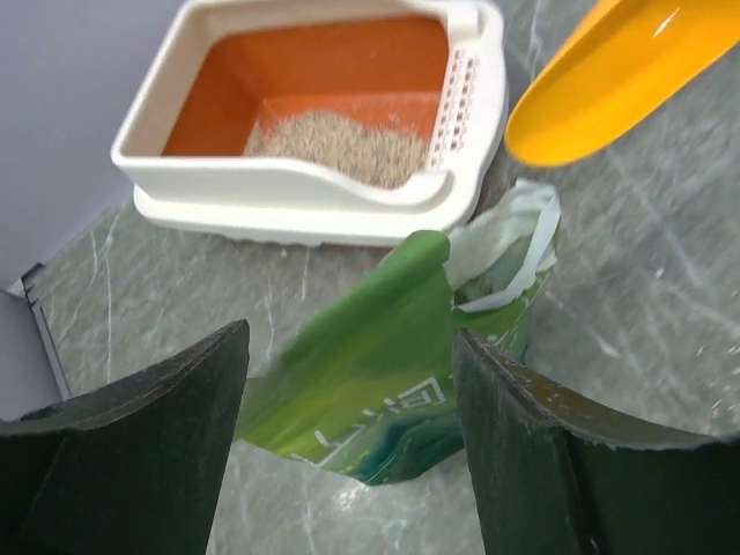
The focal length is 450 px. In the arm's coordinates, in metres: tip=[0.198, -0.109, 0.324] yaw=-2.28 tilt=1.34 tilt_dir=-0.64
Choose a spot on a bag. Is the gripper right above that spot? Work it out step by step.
Bag: at (355, 401)
Spot straight below the gripper: (416, 402)
Error right in the image ≈ -0.027 m
Error up in the image ≈ -0.004 m
Image right, in the arm's axes = (cos(yaw), sin(yaw)) = (cos(-2.28), sin(-2.28)) = (-0.651, -0.759)
Image up, in the arm's axes = (-sin(yaw), cos(yaw)) = (0.759, -0.651)
Move = error right × image right + error up × image up = -0.027 × (-0.651, -0.759) + (-0.004) × (0.759, -0.651) = (0.015, 0.023) m
New position = tip + move = (0.198, -0.109) + (0.015, 0.023) = (0.213, -0.086) m
Length of the move = √(0.015² + 0.023²) = 0.027 m
Lined up (within 0.02 m)? 0.027 ≥ 0.02, so no
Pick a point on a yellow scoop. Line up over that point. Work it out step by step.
Yellow scoop: at (636, 51)
Spot straight below the gripper: (416, 402)
Error right in the image ≈ 0.124 m
Error up in the image ≈ 0.141 m
Image right, in the arm's axes = (cos(yaw), sin(yaw)) = (cos(-2.28), sin(-2.28)) = (-0.651, -0.759)
Image up, in the arm's axes = (-sin(yaw), cos(yaw)) = (0.759, -0.651)
Move = error right × image right + error up × image up = 0.124 × (-0.651, -0.759) + 0.141 × (0.759, -0.651) = (0.026, -0.186) m
New position = tip + move = (0.198, -0.109) + (0.026, -0.186) = (0.224, -0.295) m
Length of the move = √(0.026² + (-0.186)²) = 0.188 m
Already lined up (within 0.02 m)? 0.188 ≥ 0.02, so no
